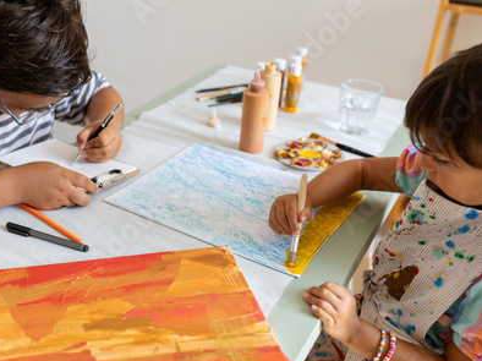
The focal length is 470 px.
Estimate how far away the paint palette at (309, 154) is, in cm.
102.9
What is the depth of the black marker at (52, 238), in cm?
74.5
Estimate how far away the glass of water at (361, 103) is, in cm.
116.4
